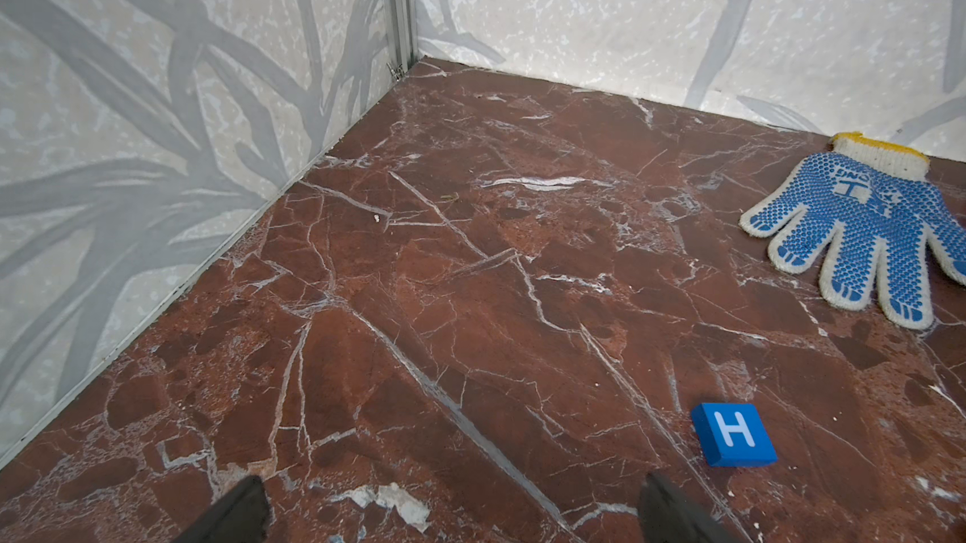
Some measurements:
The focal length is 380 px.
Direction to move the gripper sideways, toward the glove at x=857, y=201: right.
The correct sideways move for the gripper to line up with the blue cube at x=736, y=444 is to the right.
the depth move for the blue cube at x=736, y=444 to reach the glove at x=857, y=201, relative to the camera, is farther
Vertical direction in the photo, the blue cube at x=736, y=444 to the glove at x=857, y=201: up.
